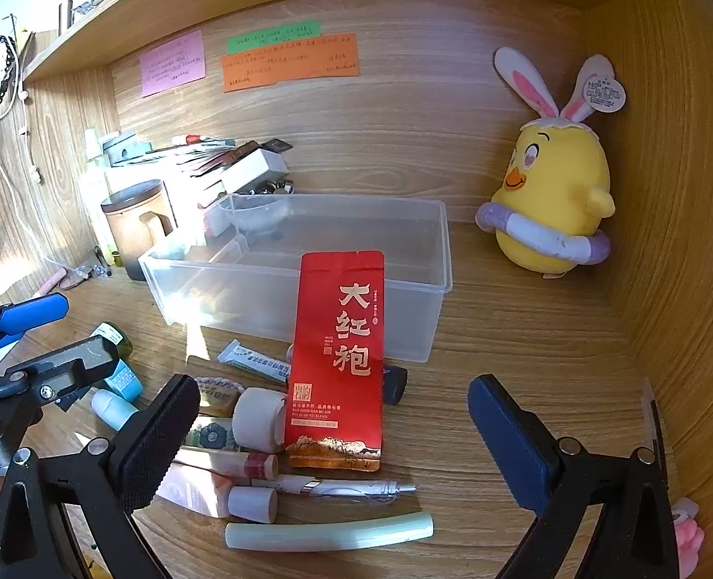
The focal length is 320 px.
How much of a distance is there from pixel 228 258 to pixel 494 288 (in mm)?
305

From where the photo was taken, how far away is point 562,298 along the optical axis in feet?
0.959

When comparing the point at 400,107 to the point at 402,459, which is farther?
the point at 400,107

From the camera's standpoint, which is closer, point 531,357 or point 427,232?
point 531,357

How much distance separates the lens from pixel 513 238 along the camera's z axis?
0.278m

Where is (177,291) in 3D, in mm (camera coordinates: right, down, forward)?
(-159, 2, 252)

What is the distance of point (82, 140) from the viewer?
0.354 m

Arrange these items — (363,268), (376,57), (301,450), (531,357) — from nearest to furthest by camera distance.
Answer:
1. (301,450)
2. (363,268)
3. (531,357)
4. (376,57)

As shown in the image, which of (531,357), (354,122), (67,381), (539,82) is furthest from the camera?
(354,122)

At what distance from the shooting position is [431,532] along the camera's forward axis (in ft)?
0.408

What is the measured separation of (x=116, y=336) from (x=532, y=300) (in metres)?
0.392

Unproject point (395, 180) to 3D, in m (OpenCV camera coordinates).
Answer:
(0.056, -0.154, 0.431)

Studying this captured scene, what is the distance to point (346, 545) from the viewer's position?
12.2cm

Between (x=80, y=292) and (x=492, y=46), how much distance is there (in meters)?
0.658

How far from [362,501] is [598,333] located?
0.859 ft

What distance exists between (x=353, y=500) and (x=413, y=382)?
0.097 metres

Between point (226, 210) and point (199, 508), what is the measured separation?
0.323 m

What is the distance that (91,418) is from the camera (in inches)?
7.05

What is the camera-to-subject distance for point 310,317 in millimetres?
195

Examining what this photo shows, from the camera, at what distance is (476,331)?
0.264 m

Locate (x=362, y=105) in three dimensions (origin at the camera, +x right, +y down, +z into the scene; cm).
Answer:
(1.1, -24.7, 37.8)

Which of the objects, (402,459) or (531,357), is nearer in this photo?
(402,459)

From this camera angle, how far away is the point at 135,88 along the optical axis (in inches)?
15.20
